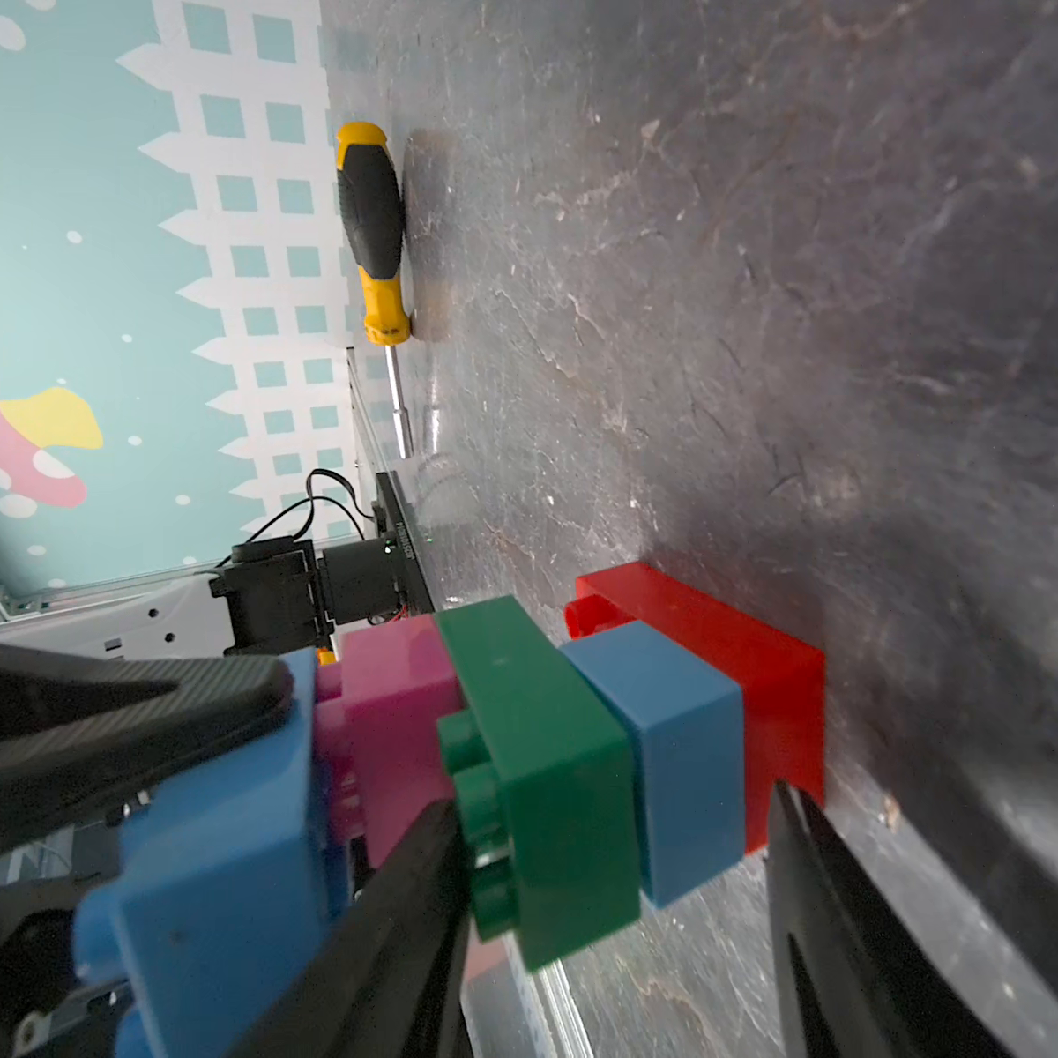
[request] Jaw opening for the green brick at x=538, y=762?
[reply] 2.5 centimeters
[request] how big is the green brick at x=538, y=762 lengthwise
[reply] 6.4 centimeters
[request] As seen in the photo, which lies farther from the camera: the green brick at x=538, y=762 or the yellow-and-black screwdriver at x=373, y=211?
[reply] the yellow-and-black screwdriver
